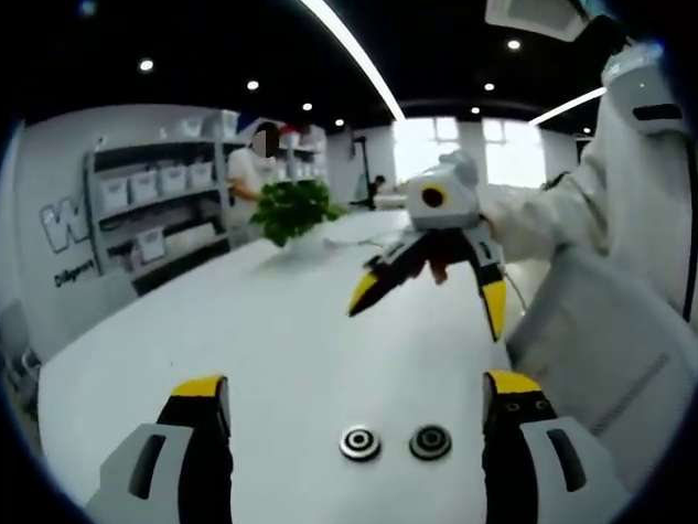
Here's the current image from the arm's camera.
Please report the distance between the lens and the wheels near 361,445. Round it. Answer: ~18 centimeters.
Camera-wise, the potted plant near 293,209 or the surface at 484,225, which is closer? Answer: The surface at 484,225.
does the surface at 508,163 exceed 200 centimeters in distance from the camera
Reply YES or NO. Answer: YES.
